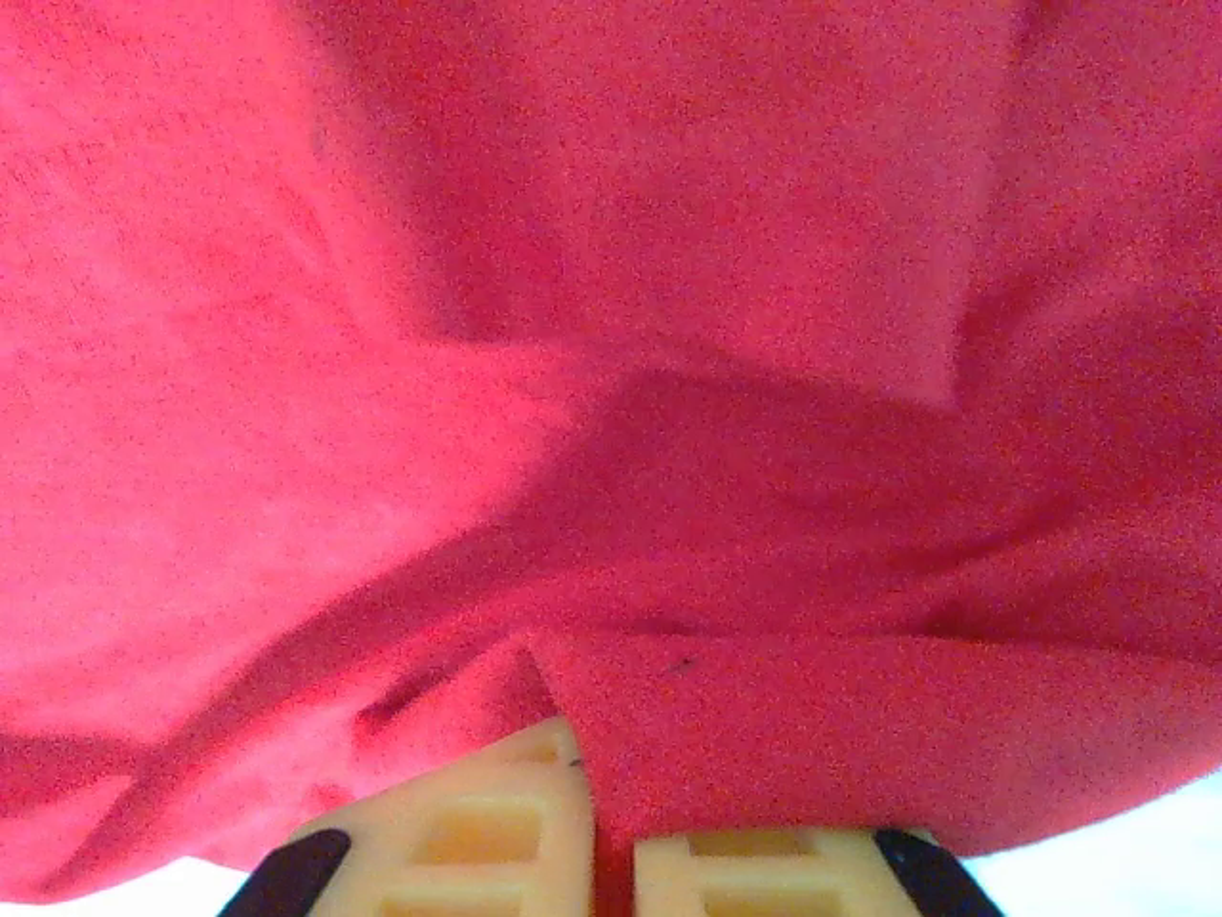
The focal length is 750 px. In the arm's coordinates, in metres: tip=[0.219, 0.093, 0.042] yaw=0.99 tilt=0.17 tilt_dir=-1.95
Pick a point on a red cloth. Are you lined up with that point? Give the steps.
Red cloth: at (707, 381)
Going straight down, the gripper lands at: (644, 607)
Offset right in the image ≈ 0.007 m
Offset up in the image ≈ 0.037 m
Image right, in the arm's axes = (cos(yaw), sin(yaw)) = (cos(0.99), sin(0.99)) = (0.549, 0.836)
Image up, in the arm's axes = (-sin(yaw), cos(yaw)) = (-0.836, 0.549)
Move = offset right × image right + offset up × image up = 0.007 × (0.549, 0.836) + 0.037 × (-0.836, 0.549) = (-0.027, 0.026) m
Goal = tip + move = (0.219, 0.093) + (-0.027, 0.026) = (0.192, 0.119) m
Distance to move = √((-0.027)² + 0.026²) = 0.037 m
Lined up (within 0.02 m)? 0.037 ≥ 0.02, so no
